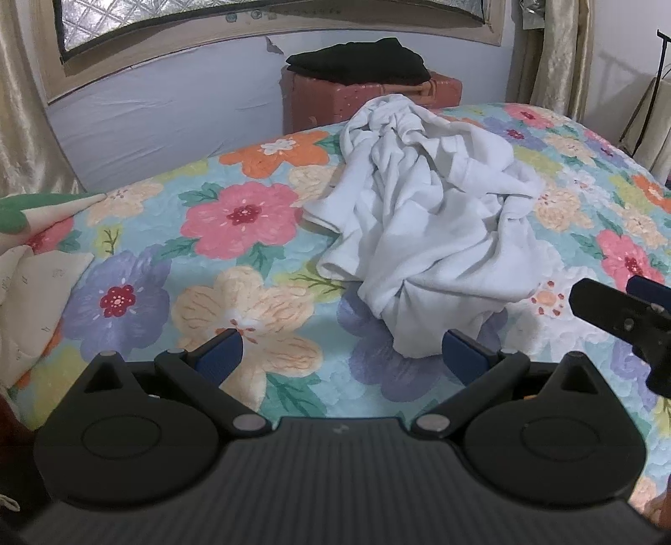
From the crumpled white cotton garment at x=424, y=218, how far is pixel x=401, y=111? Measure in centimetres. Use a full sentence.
The distance separating the crumpled white cotton garment at x=424, y=218 and pixel x=401, y=111 is roughly 26.5 cm.
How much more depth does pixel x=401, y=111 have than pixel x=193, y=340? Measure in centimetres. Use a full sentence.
In this image, pixel x=401, y=111 is behind pixel x=193, y=340 by roughly 21.9 cm.
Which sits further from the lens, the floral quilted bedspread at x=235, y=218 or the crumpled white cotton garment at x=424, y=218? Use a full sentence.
Checking the crumpled white cotton garment at x=424, y=218 against the floral quilted bedspread at x=235, y=218, the farther from the camera turns out to be the floral quilted bedspread.
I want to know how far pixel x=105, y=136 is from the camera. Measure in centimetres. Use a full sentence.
The camera sees pixel x=105, y=136 at a depth of 65.4 cm.
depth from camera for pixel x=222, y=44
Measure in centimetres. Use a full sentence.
Pixel x=222, y=44 has a depth from the camera of 66.3 cm.
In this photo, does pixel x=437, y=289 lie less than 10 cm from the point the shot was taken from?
No
